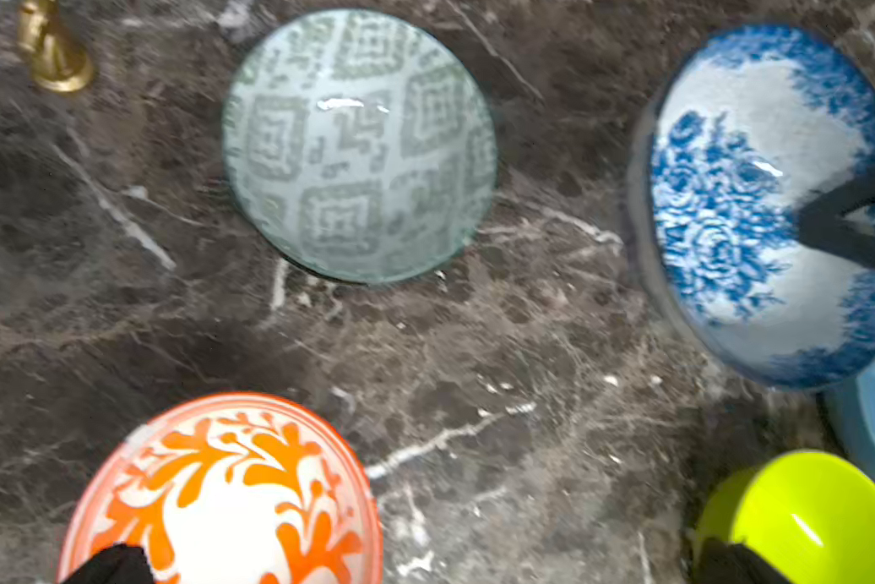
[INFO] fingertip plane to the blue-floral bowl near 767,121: 15.3 cm
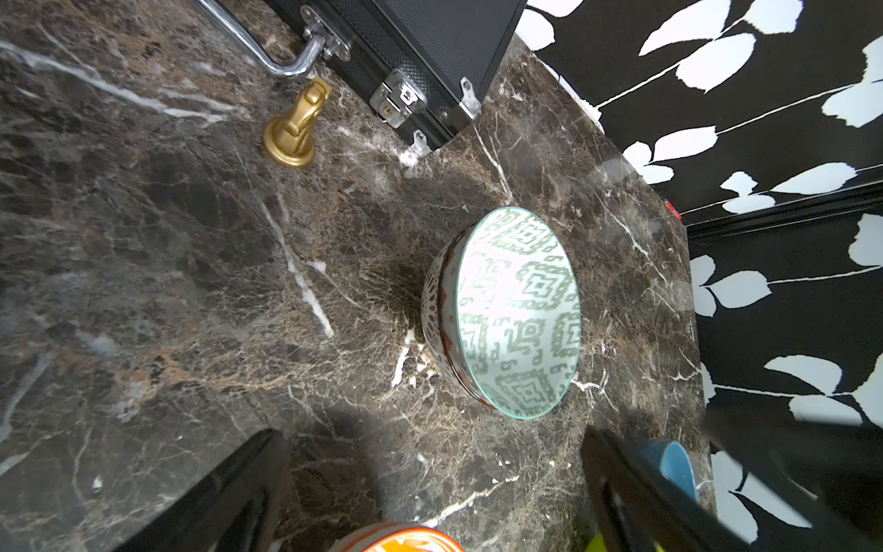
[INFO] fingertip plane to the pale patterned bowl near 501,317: 13.2 cm
